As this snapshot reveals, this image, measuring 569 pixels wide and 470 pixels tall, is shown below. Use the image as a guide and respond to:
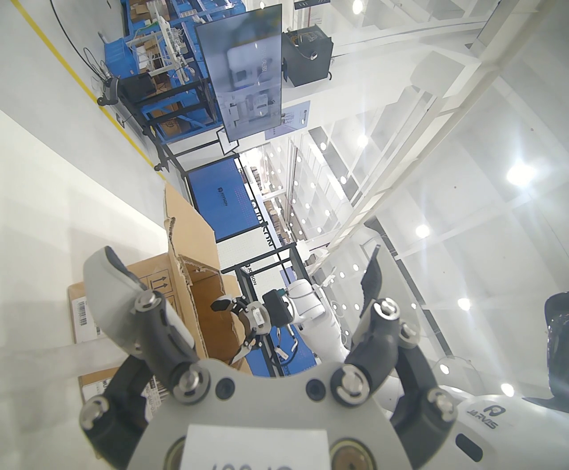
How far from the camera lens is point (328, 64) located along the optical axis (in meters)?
3.15

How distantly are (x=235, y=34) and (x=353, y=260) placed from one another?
576.6 centimetres

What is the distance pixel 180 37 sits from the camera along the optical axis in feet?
9.20

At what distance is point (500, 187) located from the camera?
367.7cm

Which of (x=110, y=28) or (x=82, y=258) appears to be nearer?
(x=82, y=258)

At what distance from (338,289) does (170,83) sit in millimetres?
6141

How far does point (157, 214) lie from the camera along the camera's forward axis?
2.31 m

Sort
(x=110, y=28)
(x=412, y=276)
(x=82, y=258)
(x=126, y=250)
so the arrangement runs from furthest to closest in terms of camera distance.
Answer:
(x=412, y=276) > (x=110, y=28) > (x=126, y=250) > (x=82, y=258)

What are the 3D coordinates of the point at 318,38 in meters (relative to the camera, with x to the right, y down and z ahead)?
(0.670, -2.862, 2.894)

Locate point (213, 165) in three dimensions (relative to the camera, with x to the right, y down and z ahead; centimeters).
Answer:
(-110.1, -137.0, 397.2)

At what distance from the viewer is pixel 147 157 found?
8.383ft

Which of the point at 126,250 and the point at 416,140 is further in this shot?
the point at 416,140

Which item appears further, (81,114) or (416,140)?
(416,140)

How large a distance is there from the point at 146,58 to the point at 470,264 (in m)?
6.78

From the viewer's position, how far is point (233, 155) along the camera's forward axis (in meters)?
3.93

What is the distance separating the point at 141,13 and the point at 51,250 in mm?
5753

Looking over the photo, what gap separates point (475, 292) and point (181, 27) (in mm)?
7174

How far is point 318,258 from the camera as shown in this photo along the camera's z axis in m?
6.55

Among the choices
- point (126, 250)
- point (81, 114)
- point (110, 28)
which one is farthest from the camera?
point (110, 28)

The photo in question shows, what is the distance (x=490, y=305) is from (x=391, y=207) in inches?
118.34

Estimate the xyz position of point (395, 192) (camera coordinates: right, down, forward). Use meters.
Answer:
(3.189, -1.203, 5.383)

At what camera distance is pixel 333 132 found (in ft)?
16.15

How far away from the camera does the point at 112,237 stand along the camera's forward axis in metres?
0.44
